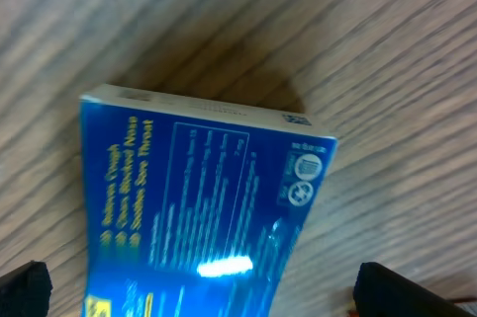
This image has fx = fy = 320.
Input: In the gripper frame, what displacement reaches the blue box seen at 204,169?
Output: right 2 mm, then up 26 mm, then forward 22 mm
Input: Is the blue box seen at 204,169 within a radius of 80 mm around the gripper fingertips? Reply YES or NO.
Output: YES
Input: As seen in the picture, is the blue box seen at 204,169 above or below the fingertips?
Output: above
